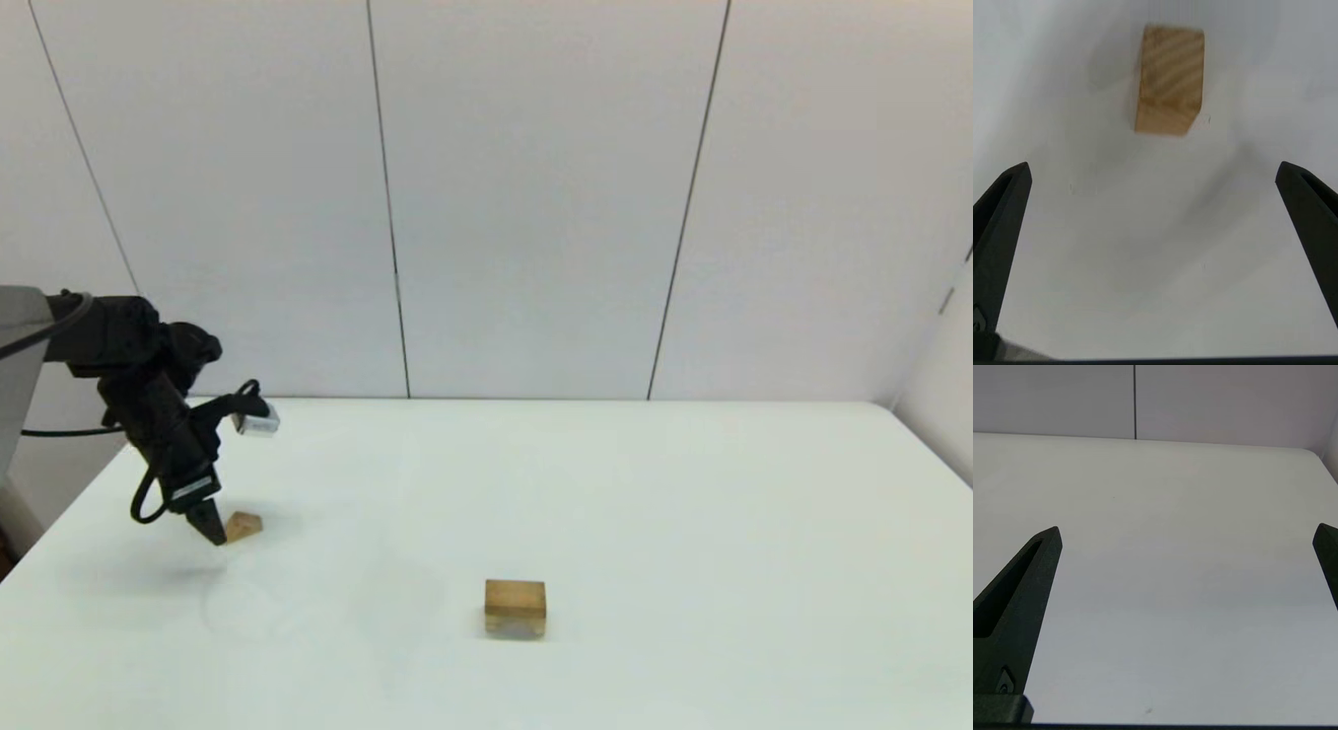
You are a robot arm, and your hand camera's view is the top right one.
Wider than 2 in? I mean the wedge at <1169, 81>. Nope.
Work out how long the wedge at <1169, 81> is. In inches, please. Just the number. 1.8
